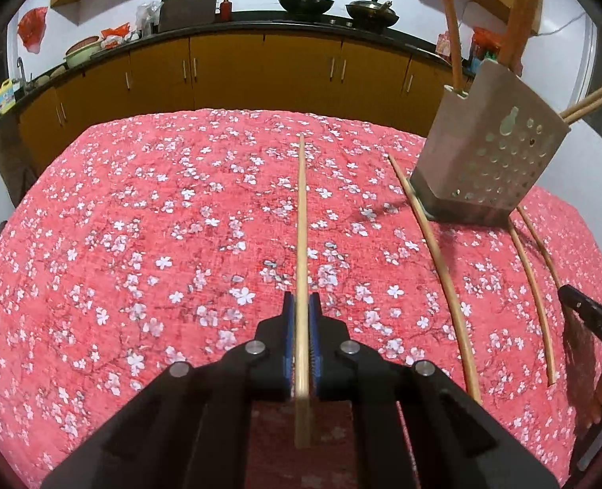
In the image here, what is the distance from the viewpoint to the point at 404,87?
103.8 centimetres

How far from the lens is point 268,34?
81.7 centimetres

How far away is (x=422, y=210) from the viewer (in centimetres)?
18.9

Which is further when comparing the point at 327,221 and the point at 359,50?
the point at 359,50

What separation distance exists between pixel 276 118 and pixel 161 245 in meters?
0.210

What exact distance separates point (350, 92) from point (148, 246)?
1287mm

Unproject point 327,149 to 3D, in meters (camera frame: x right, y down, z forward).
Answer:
(0.028, -0.097, 0.234)

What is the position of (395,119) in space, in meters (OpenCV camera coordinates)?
(0.547, -0.724, 1.201)

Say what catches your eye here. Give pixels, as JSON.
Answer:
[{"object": "black countertop", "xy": [261, 25]}]

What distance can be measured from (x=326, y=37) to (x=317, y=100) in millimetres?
363

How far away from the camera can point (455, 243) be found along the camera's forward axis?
0.173m

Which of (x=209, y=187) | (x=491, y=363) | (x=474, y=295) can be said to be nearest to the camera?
(x=491, y=363)

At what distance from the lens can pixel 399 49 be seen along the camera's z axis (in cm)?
86.2

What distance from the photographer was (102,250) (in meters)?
0.130

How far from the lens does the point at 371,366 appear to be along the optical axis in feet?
0.219

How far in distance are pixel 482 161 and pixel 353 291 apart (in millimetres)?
140

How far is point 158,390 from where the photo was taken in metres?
0.052

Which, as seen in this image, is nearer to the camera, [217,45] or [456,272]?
[456,272]
